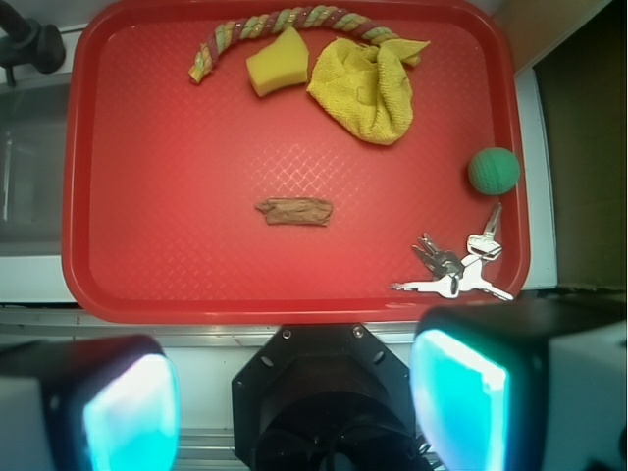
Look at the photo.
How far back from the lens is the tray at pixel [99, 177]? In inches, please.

About 11.4 inches.

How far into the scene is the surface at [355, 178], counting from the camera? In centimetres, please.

29.4 centimetres or so.

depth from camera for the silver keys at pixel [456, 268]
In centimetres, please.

It's roughly 28.4 centimetres from the lens.

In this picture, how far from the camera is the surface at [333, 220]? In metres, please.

Roughly 0.291 metres from the viewpoint.

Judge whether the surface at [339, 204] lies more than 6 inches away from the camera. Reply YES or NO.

YES.

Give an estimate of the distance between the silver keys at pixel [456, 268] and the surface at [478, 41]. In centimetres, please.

Roughly 22.8 centimetres.

